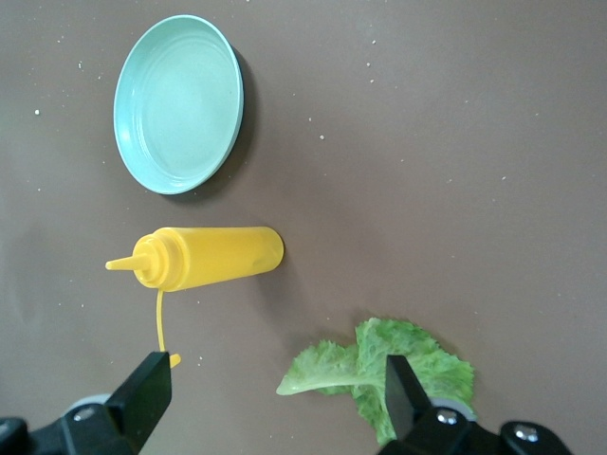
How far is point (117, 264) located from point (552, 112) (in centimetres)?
32.9

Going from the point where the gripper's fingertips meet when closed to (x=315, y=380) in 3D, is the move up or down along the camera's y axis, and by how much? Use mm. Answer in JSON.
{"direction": "down", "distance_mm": 79}

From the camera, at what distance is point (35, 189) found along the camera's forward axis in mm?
567

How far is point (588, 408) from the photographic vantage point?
27.3 cm

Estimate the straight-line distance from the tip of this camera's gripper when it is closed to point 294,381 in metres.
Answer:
0.198

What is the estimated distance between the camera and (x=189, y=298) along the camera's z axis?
1.453ft

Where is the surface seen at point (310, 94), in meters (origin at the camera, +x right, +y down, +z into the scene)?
(0.004, -0.129, 0.350)

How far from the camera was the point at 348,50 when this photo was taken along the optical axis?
0.330 m

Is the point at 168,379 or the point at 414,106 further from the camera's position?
the point at 414,106

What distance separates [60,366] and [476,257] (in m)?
0.632

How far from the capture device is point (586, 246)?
0.870ft

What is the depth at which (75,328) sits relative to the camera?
553 mm

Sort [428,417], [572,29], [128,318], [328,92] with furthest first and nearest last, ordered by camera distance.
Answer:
[128,318] → [328,92] → [572,29] → [428,417]

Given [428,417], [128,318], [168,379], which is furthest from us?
[128,318]

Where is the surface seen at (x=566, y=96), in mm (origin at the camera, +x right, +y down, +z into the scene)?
(188, -96, 262)

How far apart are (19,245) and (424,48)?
668mm

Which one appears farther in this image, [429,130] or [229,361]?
[229,361]

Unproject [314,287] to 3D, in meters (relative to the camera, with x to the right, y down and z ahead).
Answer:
(0.008, 0.058, 0.367)

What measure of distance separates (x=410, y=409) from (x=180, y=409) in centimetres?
44.0

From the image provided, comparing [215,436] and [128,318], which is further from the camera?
[128,318]

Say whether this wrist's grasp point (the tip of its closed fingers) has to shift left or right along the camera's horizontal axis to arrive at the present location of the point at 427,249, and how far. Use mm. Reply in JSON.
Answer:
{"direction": "right", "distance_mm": 115}

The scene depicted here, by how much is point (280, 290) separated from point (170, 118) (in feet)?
0.780

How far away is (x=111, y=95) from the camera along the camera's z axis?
0.473m

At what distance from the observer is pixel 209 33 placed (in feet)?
1.222

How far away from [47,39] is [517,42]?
59.8 cm

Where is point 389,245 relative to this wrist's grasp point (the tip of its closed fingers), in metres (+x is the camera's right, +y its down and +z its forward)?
(0.085, -0.046, 0.165)

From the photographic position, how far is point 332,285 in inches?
14.09
